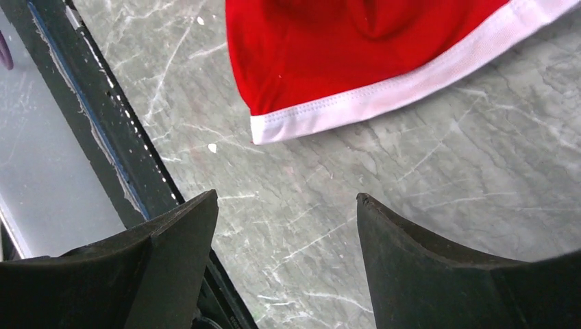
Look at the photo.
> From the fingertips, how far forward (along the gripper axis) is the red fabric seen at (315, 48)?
0.083 m.
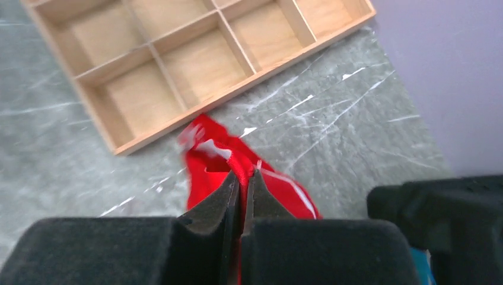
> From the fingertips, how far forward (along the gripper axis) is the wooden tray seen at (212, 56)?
0.285 m.
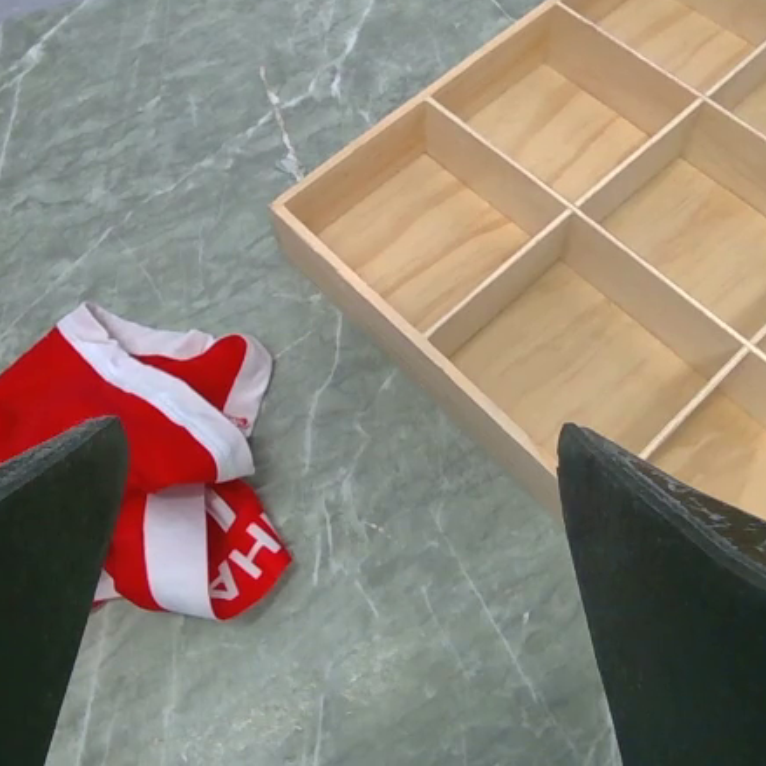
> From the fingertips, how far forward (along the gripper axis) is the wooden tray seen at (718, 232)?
0.251 m.
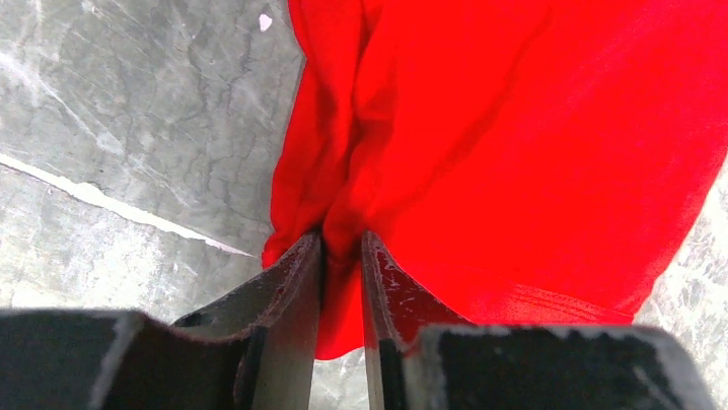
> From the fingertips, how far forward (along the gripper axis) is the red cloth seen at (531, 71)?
0.047 m.
